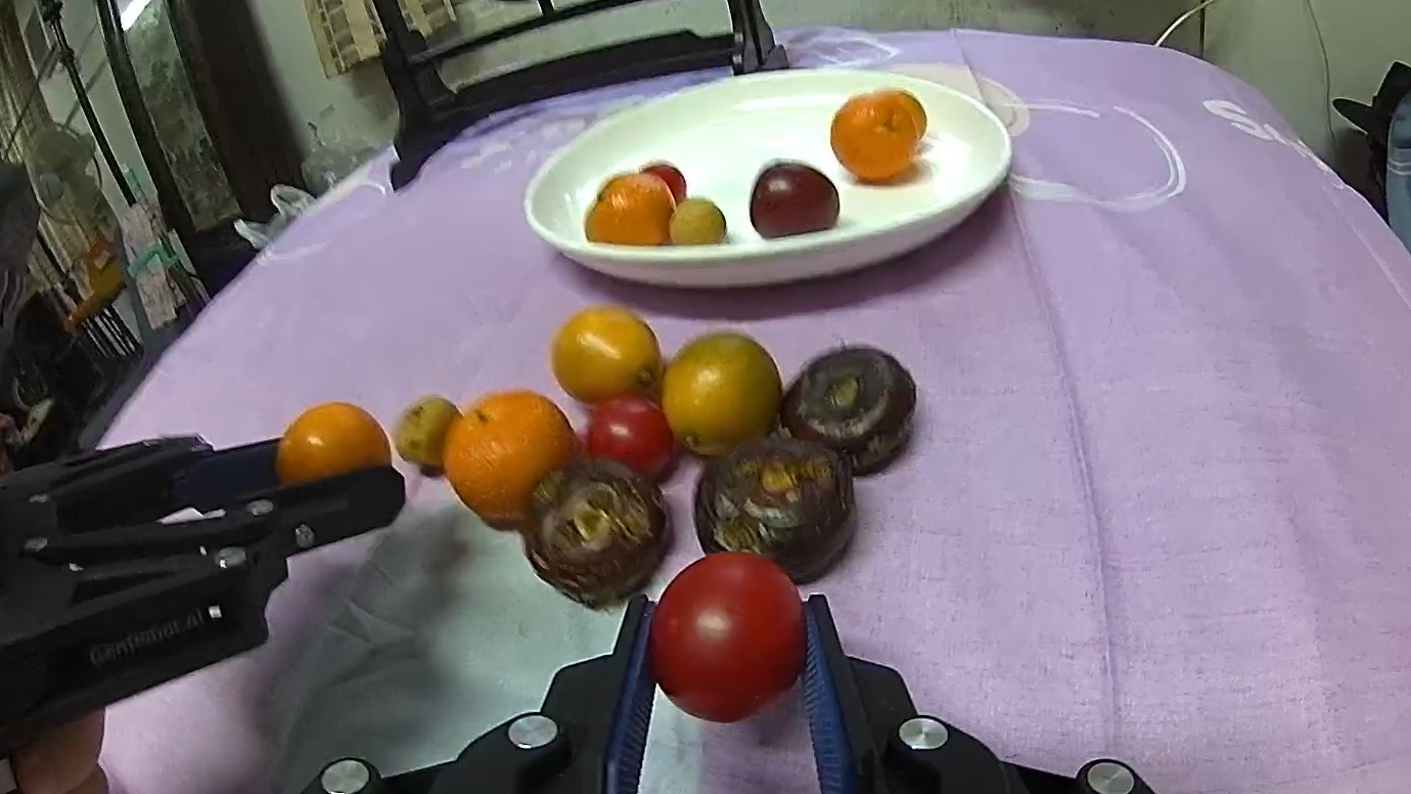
Measure the width of the red tomato from the image.
About 1 inch
Please tell me the depth of the red tomato as seen from the camera.
About 4 inches
